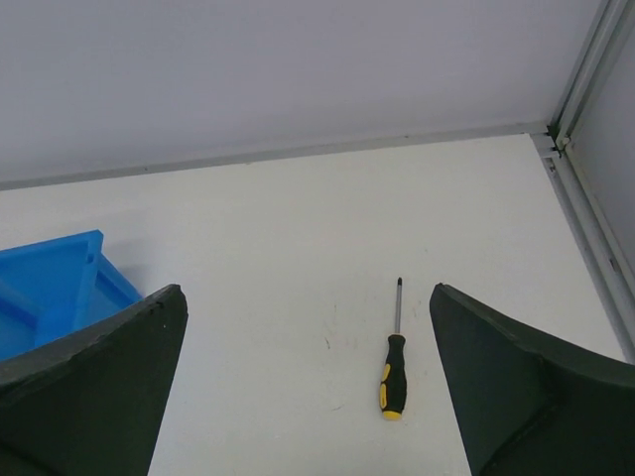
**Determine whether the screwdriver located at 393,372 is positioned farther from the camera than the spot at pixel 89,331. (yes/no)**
yes

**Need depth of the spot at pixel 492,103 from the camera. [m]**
Depth: 0.60m.

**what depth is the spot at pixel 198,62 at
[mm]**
Approximately 528mm.

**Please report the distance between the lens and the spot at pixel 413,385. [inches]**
Somewhere near 17in.

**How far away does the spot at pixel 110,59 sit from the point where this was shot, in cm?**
It's 52cm away.

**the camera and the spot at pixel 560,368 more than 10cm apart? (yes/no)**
no

